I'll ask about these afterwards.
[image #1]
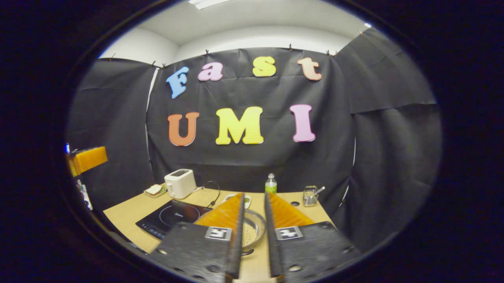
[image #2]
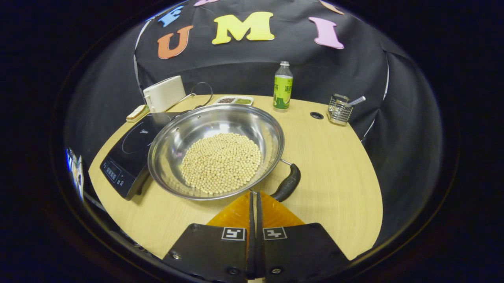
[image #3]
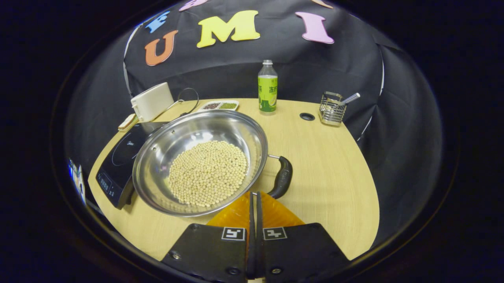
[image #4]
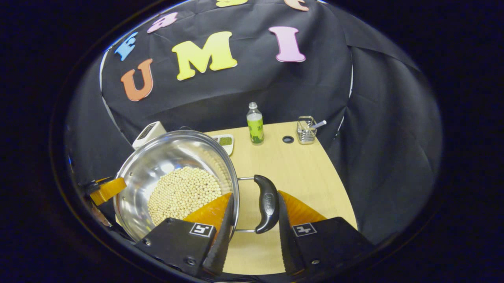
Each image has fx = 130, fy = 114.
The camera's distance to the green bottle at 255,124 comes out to 19 in.
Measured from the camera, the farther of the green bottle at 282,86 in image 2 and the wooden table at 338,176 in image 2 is the green bottle.
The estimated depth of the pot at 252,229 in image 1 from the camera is 16 in.
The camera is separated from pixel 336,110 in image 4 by 30 in.
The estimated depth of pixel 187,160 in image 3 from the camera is 10 in.
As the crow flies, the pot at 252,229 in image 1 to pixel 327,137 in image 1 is 33 in.
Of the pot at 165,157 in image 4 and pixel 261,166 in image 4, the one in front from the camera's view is the pot at 165,157 in image 4.
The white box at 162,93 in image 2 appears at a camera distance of 17 in.
